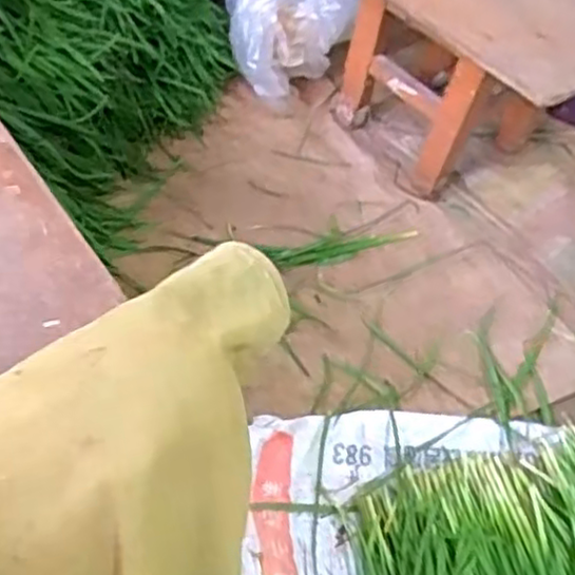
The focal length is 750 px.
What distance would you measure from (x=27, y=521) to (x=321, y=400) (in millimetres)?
631

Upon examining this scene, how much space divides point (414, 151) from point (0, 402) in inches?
38.65

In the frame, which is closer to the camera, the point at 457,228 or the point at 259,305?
the point at 259,305

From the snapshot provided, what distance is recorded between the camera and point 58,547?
0.310 meters

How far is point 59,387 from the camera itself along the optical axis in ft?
1.102

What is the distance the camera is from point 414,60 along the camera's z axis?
1271 millimetres

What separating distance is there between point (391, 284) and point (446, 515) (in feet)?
1.242

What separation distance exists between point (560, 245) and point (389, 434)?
1.433 ft

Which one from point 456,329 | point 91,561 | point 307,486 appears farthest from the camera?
point 456,329

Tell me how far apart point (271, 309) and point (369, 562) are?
0.457 metres

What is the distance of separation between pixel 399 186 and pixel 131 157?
40.6 cm

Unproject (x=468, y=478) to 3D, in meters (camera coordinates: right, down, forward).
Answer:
(0.187, 0.203, 0.820)

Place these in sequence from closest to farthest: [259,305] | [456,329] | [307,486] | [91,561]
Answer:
[91,561] < [259,305] < [307,486] < [456,329]

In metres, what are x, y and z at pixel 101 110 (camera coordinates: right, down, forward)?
(-0.244, -0.231, 0.969)

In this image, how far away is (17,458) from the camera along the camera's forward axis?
32.0cm

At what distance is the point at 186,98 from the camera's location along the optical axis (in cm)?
112.6

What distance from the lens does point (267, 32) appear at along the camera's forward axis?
1.128 m

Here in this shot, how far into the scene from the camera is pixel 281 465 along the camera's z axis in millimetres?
807

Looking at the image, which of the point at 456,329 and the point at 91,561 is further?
the point at 456,329

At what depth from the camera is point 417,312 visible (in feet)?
3.443

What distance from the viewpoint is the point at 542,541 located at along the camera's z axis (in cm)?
78.7

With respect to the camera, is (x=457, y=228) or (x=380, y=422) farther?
(x=457, y=228)

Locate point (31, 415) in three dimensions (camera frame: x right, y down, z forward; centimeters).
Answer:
(-11.8, 5.9, 33.0)
